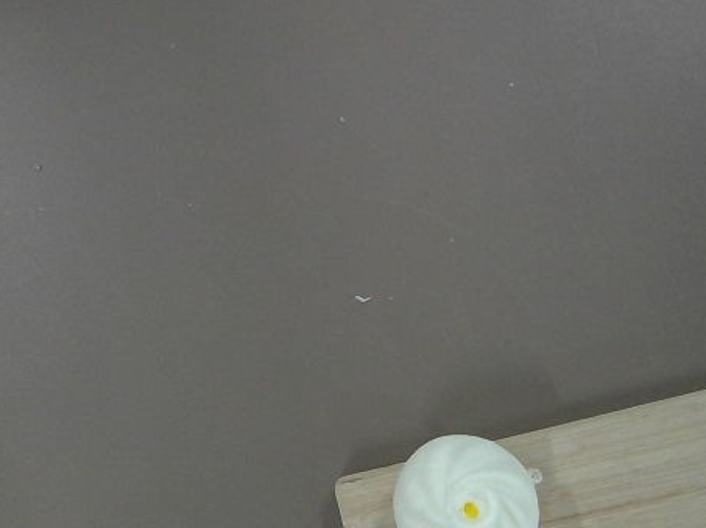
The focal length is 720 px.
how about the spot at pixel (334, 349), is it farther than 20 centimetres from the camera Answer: yes
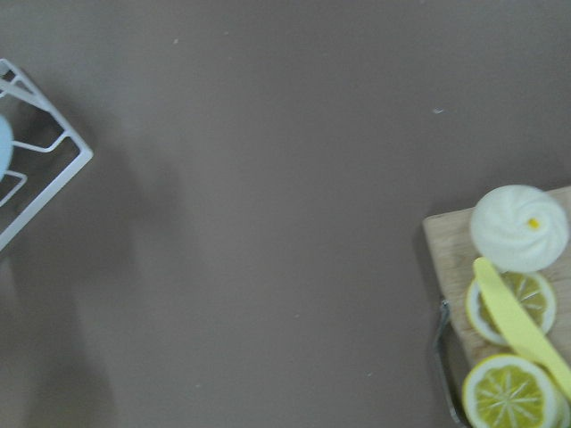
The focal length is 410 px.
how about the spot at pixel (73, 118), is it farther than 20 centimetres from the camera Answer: yes
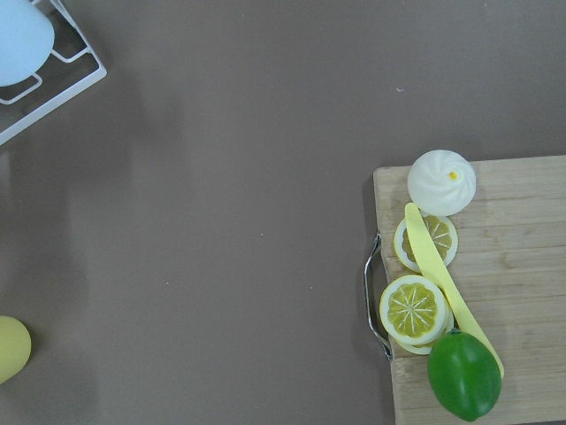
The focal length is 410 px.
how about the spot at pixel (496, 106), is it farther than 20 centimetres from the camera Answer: yes
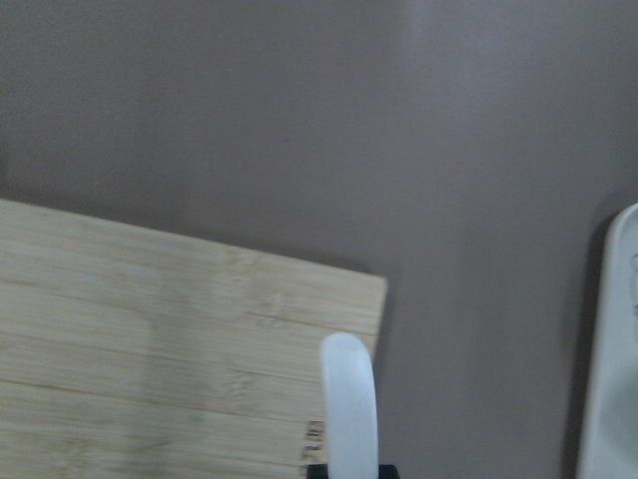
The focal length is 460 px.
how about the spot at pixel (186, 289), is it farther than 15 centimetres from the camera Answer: yes
